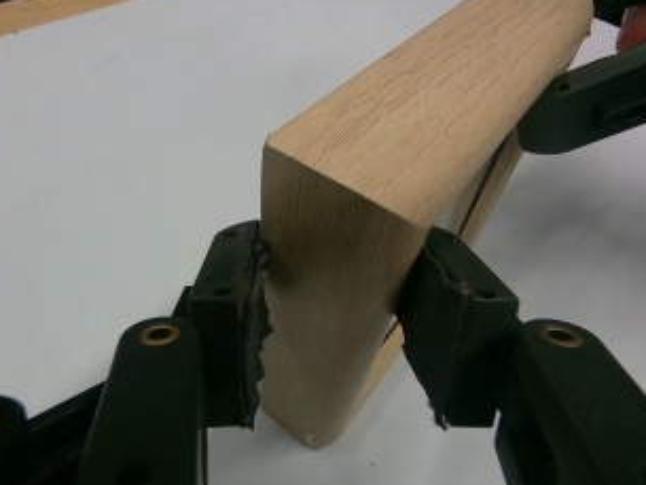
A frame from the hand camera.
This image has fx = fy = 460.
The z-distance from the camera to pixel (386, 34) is 37.1 cm.
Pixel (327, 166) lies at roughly 8.0 cm from the camera.
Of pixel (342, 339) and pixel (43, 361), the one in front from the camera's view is pixel (342, 339).
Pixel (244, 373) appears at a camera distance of 7.7 cm.
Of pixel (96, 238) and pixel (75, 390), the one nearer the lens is pixel (75, 390).
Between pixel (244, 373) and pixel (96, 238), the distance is 16.2 cm.
